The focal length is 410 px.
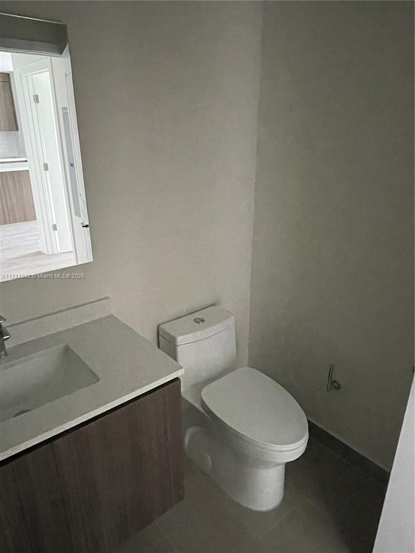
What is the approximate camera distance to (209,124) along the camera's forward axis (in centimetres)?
176

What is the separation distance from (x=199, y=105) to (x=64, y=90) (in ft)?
1.86

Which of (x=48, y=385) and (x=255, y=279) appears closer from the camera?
(x=48, y=385)

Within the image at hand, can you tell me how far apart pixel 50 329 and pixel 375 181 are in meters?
1.36

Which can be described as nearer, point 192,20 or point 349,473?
point 192,20

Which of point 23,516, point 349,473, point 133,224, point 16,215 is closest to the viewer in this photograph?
point 23,516

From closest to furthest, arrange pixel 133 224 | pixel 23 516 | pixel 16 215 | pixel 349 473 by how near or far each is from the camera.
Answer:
1. pixel 23 516
2. pixel 16 215
3. pixel 133 224
4. pixel 349 473

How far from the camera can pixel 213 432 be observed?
1.87 m

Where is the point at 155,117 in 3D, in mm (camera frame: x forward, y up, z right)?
(1587, 616, -202)

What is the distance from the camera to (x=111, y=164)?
4.99 feet

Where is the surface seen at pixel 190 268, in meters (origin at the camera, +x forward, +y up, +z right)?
(1.92, 0.04, -0.08)

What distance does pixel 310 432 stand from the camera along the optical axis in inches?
84.9

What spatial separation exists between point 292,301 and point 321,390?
18.5 inches

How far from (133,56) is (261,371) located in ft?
5.59

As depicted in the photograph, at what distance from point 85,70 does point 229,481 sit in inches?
69.2

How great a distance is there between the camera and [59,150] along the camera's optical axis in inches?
55.3

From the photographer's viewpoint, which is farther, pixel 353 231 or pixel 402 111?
pixel 353 231

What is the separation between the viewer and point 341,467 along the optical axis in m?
1.99

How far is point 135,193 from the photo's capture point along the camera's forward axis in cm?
162

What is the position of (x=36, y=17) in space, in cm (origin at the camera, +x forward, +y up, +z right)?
(125, 79, -52)

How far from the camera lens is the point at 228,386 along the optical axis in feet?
6.05

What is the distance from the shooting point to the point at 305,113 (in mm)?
1738

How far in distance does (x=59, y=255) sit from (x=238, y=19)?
47.8 inches
